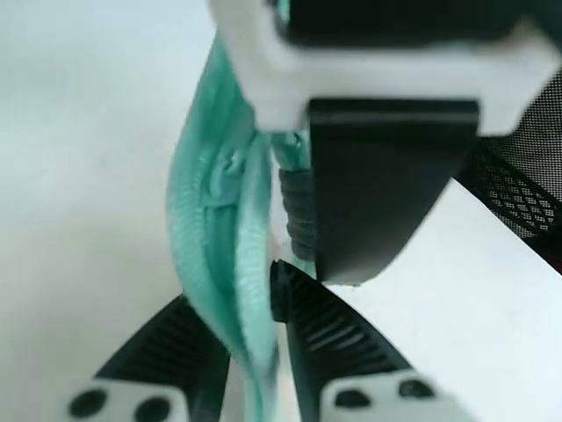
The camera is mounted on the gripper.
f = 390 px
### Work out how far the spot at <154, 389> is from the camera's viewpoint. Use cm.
7.7 centimetres

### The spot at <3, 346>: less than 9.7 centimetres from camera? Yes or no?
no

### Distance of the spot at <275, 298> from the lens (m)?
0.121 metres

